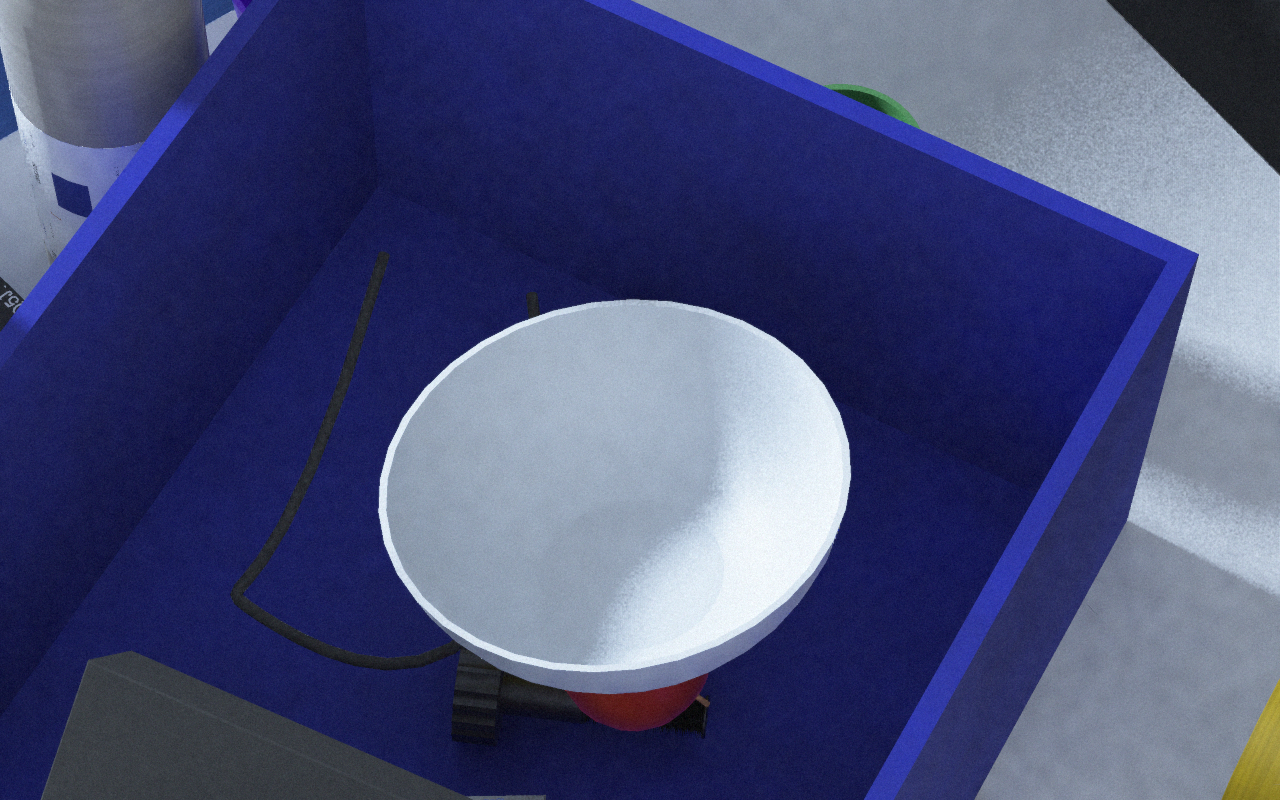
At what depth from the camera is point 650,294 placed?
1.683 meters

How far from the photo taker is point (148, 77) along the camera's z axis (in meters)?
1.523

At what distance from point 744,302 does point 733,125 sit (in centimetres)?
13.1

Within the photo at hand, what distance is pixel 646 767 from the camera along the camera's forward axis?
62.02 inches

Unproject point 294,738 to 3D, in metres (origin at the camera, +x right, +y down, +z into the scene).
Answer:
(-0.127, 0.125, 1.329)

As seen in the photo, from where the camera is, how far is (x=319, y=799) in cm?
131.0

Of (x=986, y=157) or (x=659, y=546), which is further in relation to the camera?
(x=986, y=157)

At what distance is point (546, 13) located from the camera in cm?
154.2

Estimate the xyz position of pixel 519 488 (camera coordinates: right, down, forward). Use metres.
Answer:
(-0.049, 0.036, 1.483)

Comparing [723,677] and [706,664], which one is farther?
[723,677]

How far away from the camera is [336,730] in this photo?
1.582 m

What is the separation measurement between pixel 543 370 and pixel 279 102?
18.6 centimetres

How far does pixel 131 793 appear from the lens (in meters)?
1.331

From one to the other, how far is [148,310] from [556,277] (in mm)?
242

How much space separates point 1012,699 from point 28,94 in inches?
19.38

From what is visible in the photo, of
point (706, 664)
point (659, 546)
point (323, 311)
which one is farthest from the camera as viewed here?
point (323, 311)

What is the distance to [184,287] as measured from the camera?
1560 millimetres
